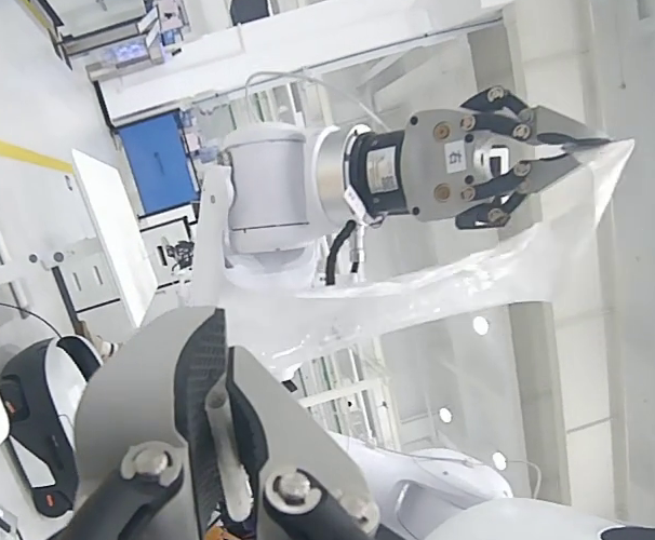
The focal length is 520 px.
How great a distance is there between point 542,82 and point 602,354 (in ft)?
10.172

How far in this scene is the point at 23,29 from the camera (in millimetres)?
4005

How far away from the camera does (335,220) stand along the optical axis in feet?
1.318

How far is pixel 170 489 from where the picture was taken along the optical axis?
0.080 m

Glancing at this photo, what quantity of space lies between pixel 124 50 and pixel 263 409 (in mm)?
6265

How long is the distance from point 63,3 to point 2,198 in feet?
10.225

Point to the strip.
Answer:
(494, 265)

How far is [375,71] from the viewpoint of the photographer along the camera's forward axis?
23.761ft

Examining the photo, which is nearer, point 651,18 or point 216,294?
point 216,294

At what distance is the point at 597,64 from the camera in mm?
5928

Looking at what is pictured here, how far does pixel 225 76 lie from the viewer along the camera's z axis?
19.450 ft

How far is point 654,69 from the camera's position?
224.07 inches

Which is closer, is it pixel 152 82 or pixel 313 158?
pixel 313 158

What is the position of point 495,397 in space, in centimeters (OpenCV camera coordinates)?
(220.6, 171.0, 719.0)

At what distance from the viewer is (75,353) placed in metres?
1.977

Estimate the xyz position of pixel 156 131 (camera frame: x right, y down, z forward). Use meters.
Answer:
(-1.973, -1.632, 6.010)

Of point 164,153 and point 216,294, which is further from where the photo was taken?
point 164,153

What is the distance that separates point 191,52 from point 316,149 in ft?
19.636
